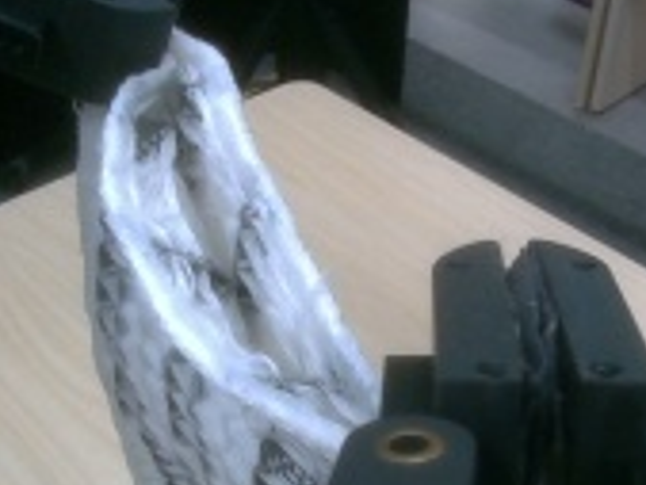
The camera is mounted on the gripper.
From the camera's point of view, which is nearer: the spot at pixel <231, 288> or the spot at pixel <158, 135>?
The spot at pixel <231, 288>

Depth reading at the spot at pixel <250, 189>?
15.7 cm

Let me know the depth of the spot at pixel <319, 456>.
10.1 cm

Depth difference? the spot at pixel <387, 295> vs. the spot at pixel <97, 101>.
38.9 cm

